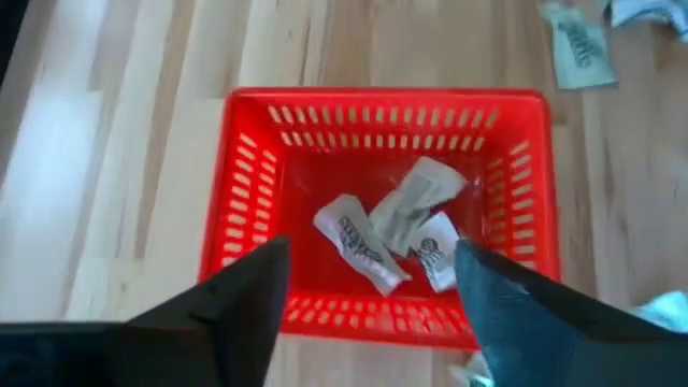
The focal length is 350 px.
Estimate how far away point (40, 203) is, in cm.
23.7
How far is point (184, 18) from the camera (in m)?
0.262
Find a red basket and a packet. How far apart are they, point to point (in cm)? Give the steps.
Red basket: pixel (318, 143), depth ~ 21.4 cm
Packet: pixel (340, 220), depth ~ 19.9 cm
Offset across the image ~ 4.8 cm
Depth offset = 21.4 - 19.9 = 1.5 cm
Straight-line distance = sqrt(offset across the image**2 + depth offset**2) = sqrt(4.8**2 + 1.5**2) = 5.0 cm
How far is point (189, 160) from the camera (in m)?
0.234
